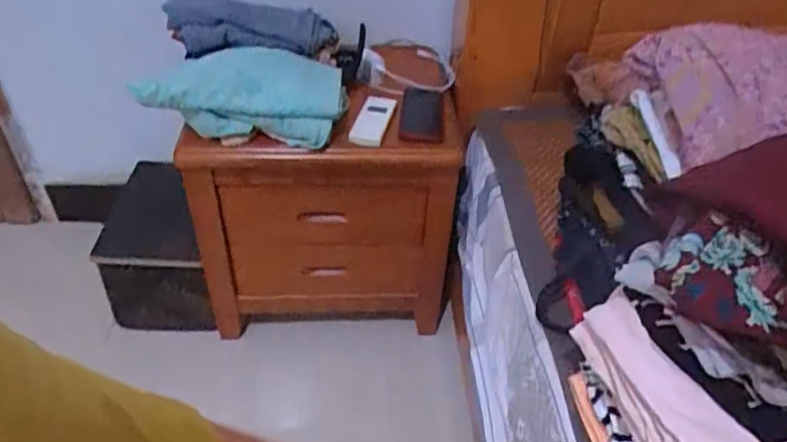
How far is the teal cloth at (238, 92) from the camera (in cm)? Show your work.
Endpoints: (130, 83), (347, 107)
True span ~ 38.1 cm
Apparent span = sqrt((347 - 130)**2 + (107 - 83)**2) = 218 px
Focal length ~ 610 px
Depth = focal length * true span / apparent span = 610 * 38.1 / 218 = 106.6 cm
